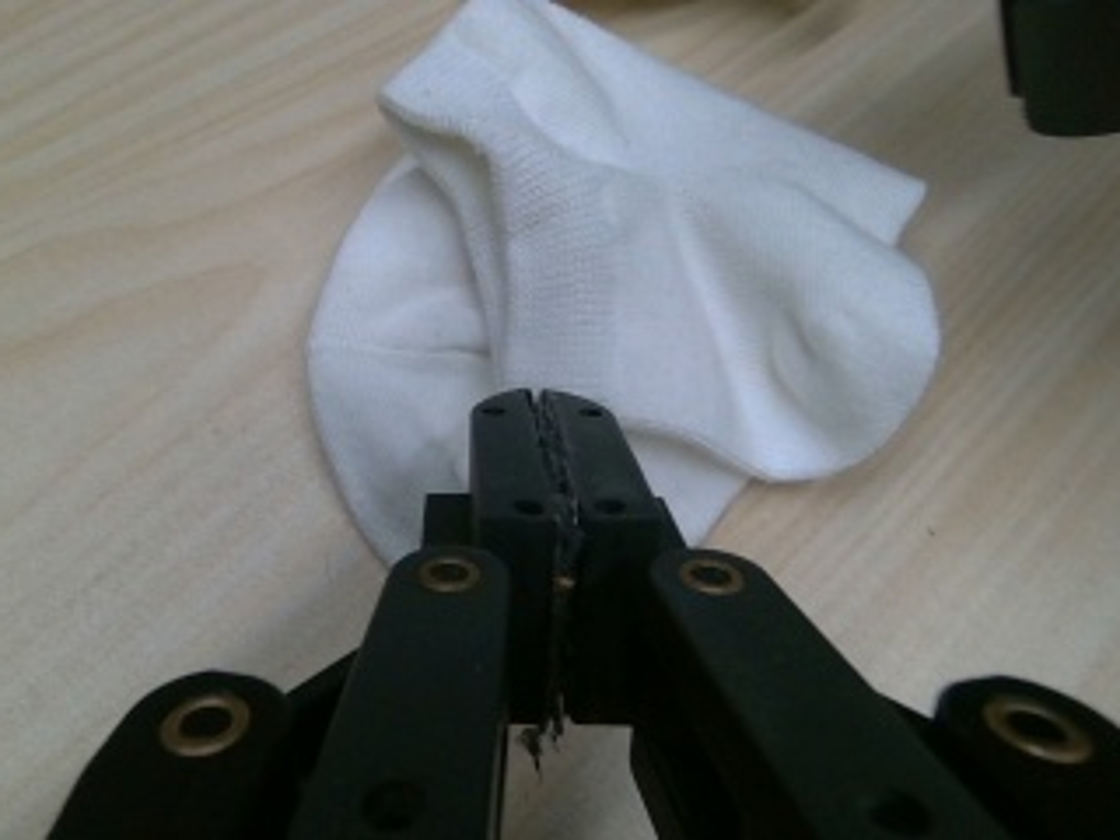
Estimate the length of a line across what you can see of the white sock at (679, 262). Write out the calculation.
Physical size ≈ 8.4 cm
Opposite edges: (328, 287), (894, 248)
Size in the image = √((894 − 328)² + (287 − 248)²) = 567 px
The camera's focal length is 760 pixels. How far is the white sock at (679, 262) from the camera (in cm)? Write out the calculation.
Depth = focal length × physical size / size in the image = 760 × 8.4 / 567 = 11.3 cm
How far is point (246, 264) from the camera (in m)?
0.132
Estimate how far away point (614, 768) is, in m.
0.096
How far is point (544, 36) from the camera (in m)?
0.119
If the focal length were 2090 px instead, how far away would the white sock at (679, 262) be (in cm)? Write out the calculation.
Depth = focal length × physical size / size in the image = 2090 × 8.4 / 567 = 31.0 cm
